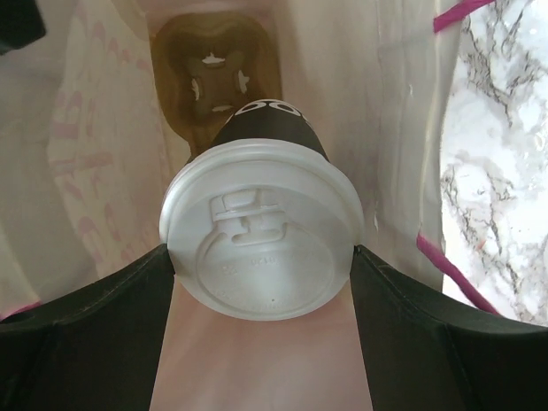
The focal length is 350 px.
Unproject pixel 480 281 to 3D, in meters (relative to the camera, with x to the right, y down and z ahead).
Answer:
(0.195, 0.072, 0.322)

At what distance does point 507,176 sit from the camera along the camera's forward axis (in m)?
0.291

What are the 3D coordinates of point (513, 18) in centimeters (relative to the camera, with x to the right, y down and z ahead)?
(18.3, -14.3, 26.2)

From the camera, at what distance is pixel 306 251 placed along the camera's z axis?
0.451ft

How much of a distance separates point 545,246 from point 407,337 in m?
0.293

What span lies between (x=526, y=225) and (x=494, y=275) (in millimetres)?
54

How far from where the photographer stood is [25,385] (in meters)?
0.060

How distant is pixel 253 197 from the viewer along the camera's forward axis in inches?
4.92

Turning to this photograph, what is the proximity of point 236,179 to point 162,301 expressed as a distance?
0.168ft

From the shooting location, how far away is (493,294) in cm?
32.1

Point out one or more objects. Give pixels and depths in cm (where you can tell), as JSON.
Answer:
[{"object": "open tan paper bag", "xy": [409, 126], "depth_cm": 13.9}, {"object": "takeout coffee", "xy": [259, 233], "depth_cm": 13.3}, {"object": "brown cup carrier", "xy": [215, 73]}]

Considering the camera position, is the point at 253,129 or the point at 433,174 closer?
the point at 433,174

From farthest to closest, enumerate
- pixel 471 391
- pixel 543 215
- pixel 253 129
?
pixel 543 215
pixel 253 129
pixel 471 391

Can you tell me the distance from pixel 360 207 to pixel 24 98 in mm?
124

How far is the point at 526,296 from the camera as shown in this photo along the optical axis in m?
0.309

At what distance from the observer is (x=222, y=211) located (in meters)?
0.128

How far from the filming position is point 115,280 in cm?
10.2

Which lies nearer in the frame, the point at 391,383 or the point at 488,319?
the point at 488,319
